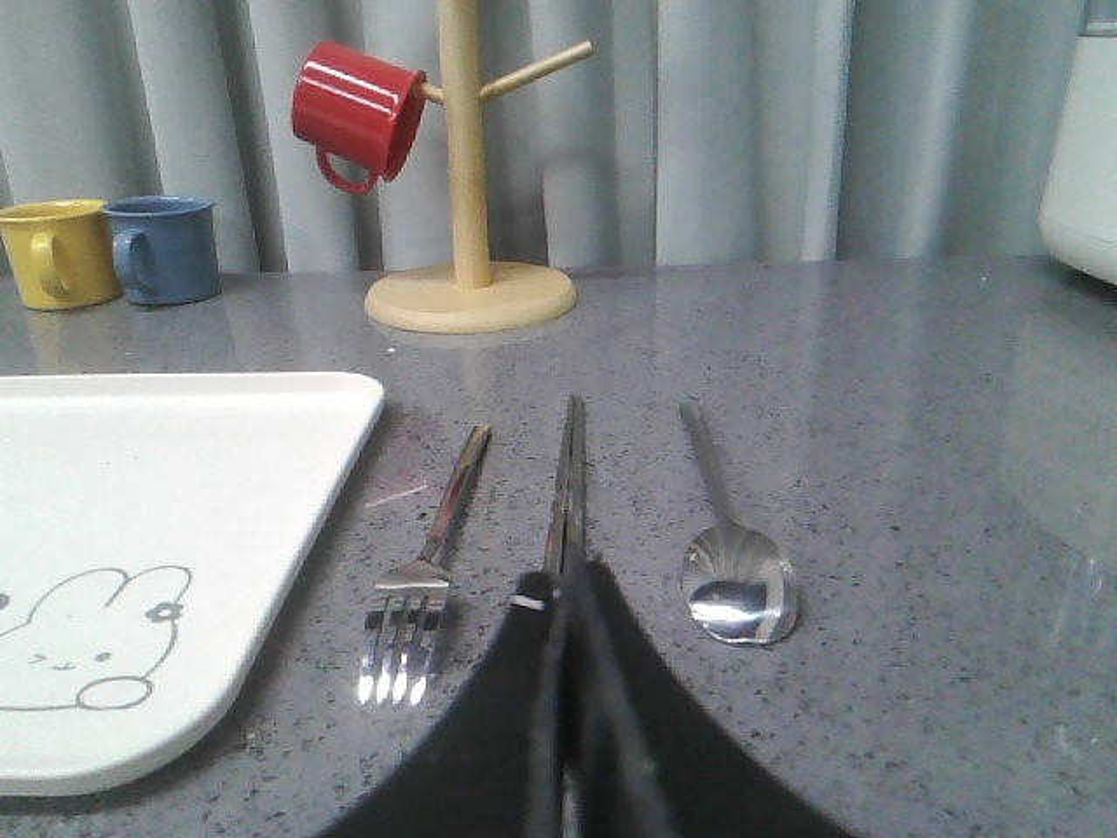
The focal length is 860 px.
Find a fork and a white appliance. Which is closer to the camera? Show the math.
Fork: at (428, 559), depth ≈ 28.6 cm
White appliance: at (1082, 142), depth ≈ 55.5 cm
Compare the depths: 28.6 < 55.5
Closer: fork
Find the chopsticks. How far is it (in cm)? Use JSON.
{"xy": [571, 473], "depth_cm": 36.6}
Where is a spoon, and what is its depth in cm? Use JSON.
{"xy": [737, 585], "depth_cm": 28.2}
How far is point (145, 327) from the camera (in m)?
0.579
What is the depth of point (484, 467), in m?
0.374
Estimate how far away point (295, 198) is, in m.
0.694
